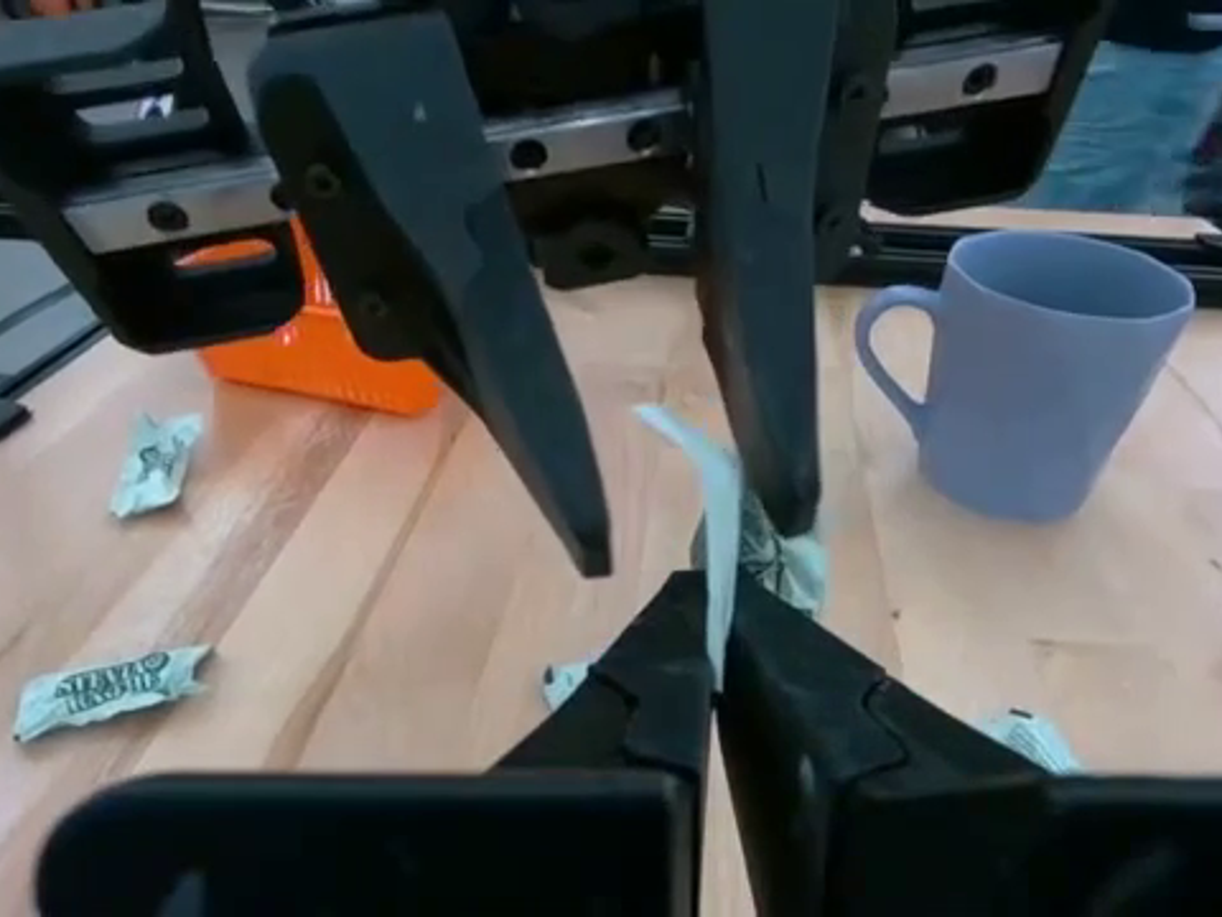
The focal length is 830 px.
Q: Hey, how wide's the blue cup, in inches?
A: 4.0 in wide.
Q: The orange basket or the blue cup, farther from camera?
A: The orange basket is further away.
